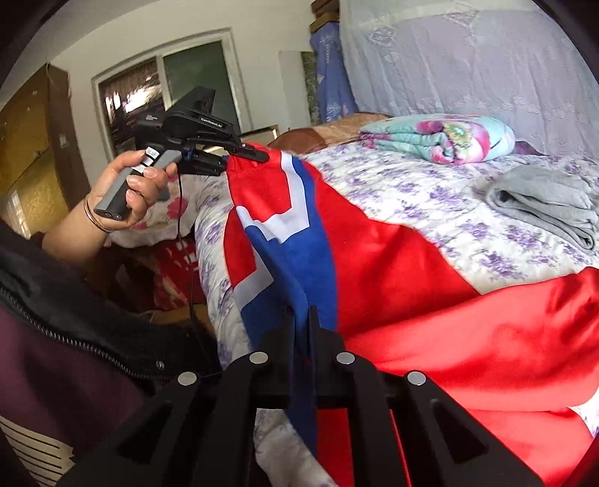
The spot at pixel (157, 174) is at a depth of 0.220 metres.
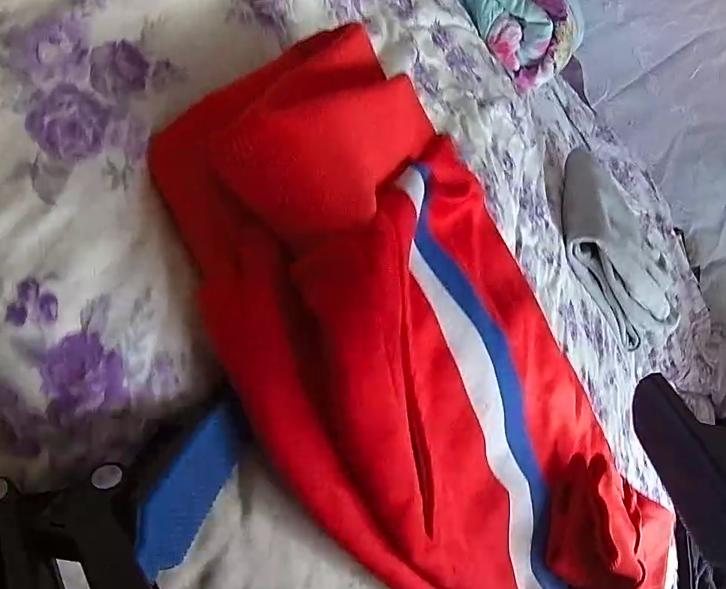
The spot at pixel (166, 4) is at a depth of 0.114 metres.
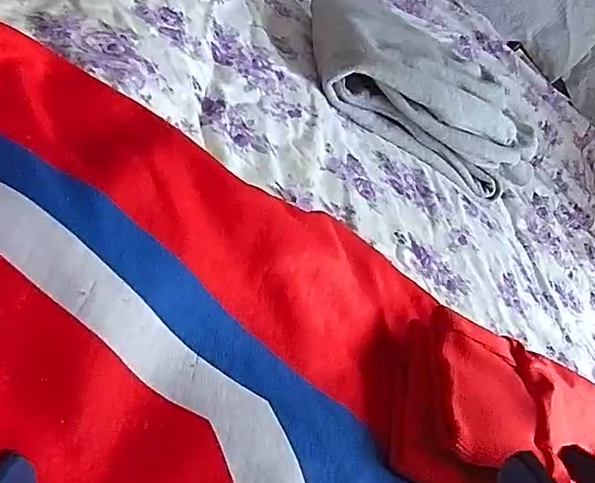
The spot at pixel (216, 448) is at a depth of 0.148 metres.
